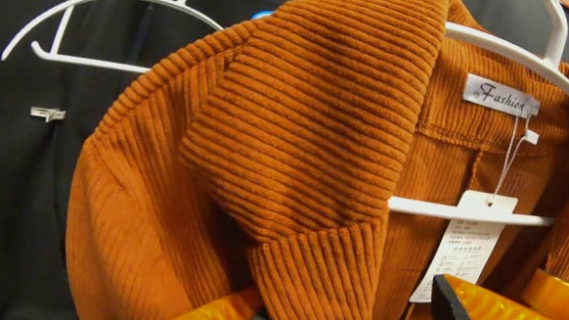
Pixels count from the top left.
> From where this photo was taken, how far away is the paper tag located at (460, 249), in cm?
15.1 cm
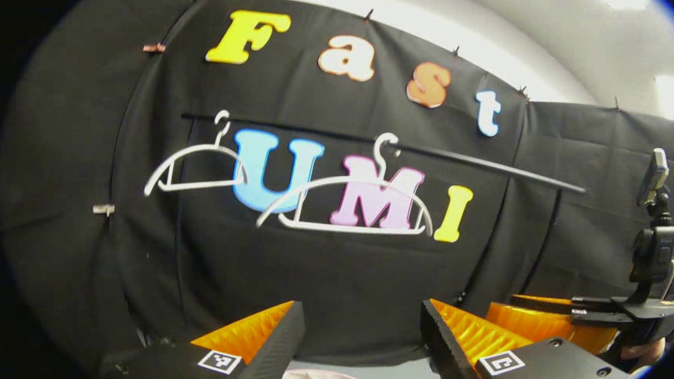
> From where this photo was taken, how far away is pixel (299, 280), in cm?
91.4 cm
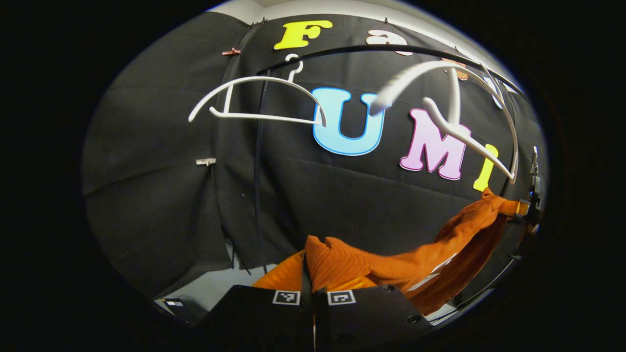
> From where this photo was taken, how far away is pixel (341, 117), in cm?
56.5 cm
